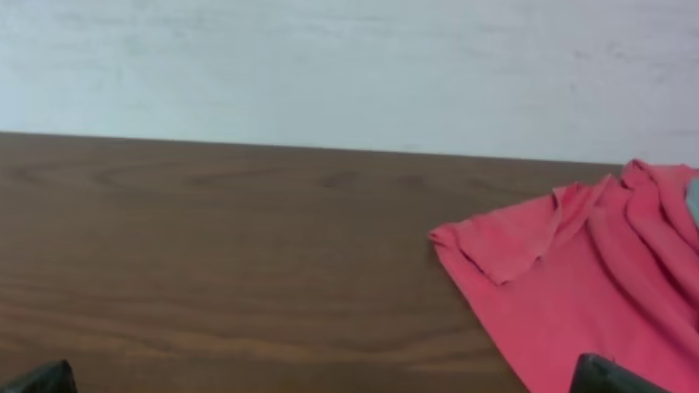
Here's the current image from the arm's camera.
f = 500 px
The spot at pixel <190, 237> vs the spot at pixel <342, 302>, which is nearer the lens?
the spot at pixel <342, 302>

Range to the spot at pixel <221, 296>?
35.8 cm

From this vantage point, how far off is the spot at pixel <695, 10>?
54.4 cm

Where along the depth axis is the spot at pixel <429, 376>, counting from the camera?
31.1 cm

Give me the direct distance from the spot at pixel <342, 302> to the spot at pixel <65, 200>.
28.8 cm

